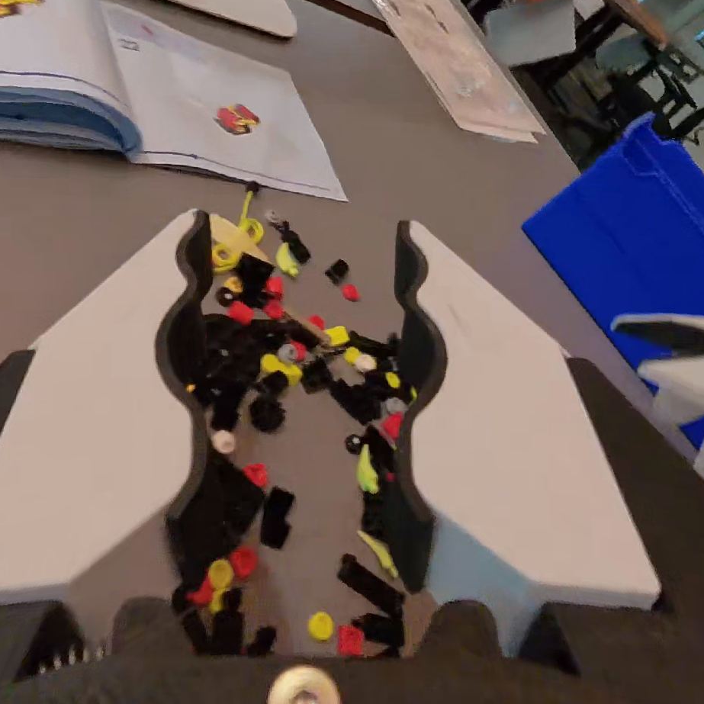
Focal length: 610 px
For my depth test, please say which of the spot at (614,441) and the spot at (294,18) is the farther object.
The spot at (294,18)

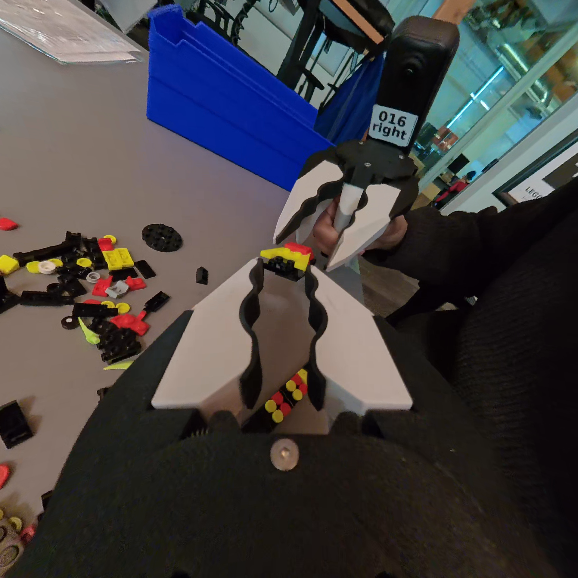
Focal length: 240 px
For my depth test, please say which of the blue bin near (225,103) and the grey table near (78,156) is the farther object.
The blue bin

